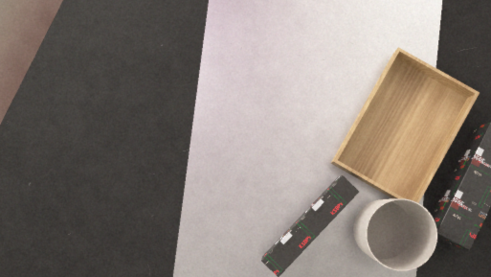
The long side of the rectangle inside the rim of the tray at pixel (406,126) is 6.6 in.
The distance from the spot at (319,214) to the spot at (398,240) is 5.2 in.
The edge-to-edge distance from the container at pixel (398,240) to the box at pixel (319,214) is 0.9 in.
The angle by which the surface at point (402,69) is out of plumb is 89 degrees.
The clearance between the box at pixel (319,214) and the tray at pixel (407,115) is 0.5 in.
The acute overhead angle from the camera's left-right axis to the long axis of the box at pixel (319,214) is 46 degrees.
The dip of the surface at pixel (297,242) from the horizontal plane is 0 degrees.
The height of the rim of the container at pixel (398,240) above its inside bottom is 4.7 in.
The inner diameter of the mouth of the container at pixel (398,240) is 3.1 in.
